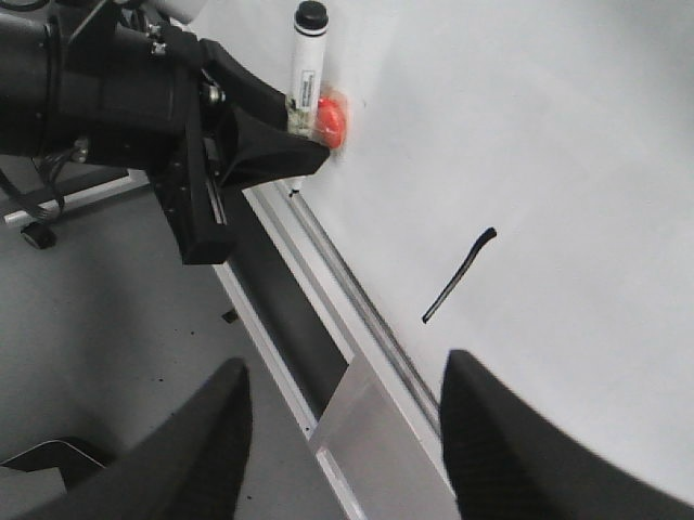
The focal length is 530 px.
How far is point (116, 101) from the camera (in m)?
0.216
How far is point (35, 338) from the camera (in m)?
1.160
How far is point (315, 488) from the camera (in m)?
1.052
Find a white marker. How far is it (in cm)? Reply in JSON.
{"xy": [317, 33], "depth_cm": 23.3}
